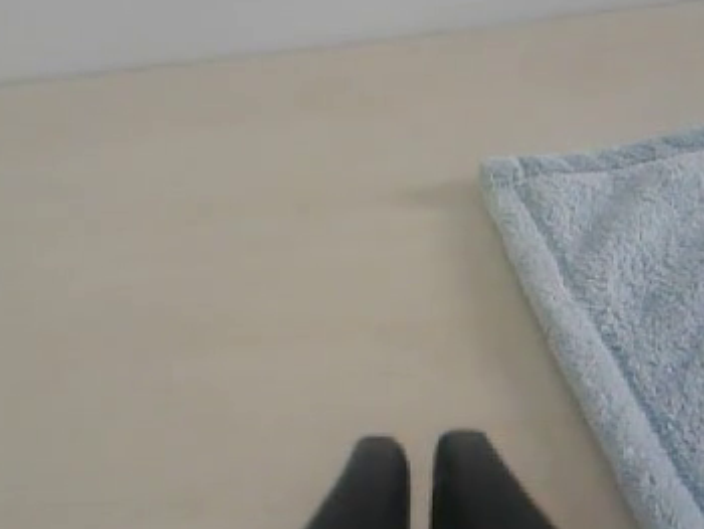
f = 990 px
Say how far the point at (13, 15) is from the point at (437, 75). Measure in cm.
27.9 cm
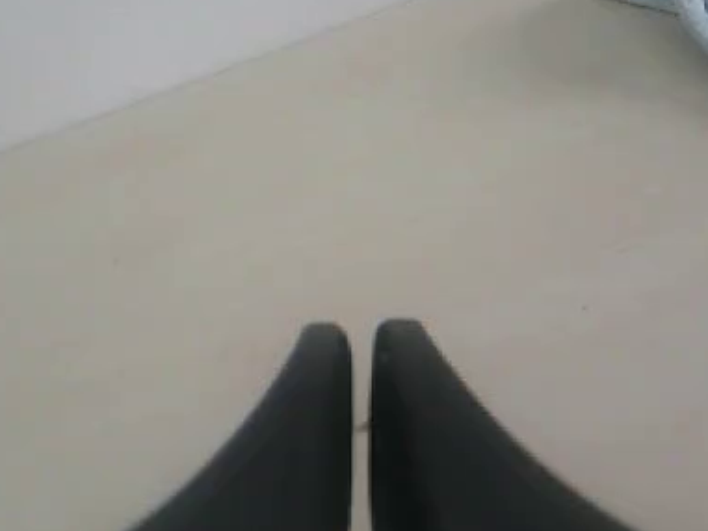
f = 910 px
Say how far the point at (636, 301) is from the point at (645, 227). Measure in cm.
4.6 cm
